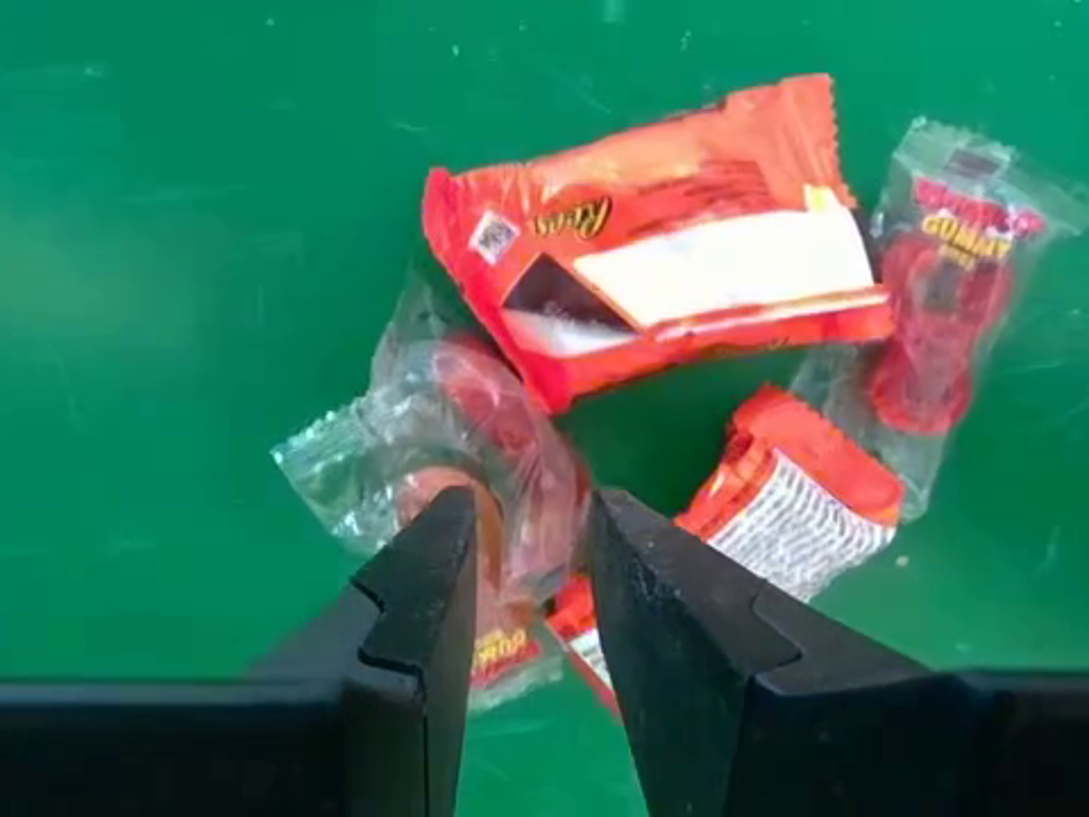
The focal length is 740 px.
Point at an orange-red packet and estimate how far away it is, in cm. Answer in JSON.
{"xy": [647, 250], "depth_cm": 14.0}
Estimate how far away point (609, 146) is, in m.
0.141
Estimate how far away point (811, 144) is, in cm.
14.3
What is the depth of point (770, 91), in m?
0.143
